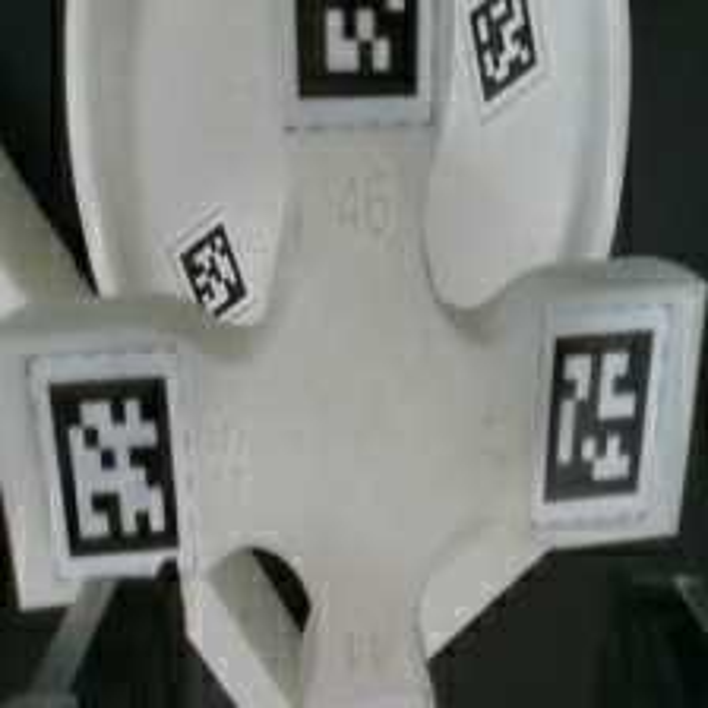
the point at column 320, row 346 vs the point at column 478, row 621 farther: point at column 478, row 621
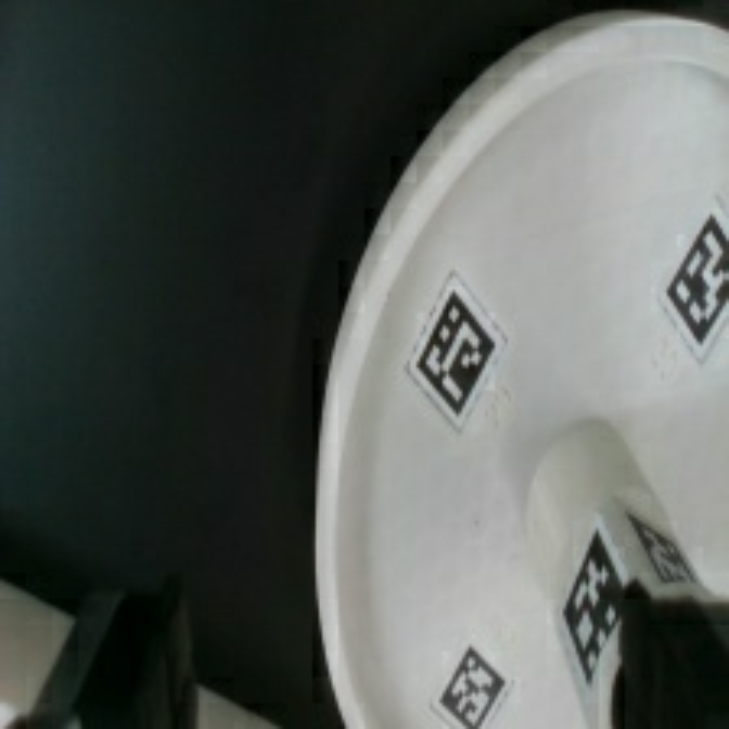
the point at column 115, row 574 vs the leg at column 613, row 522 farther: point at column 115, row 574
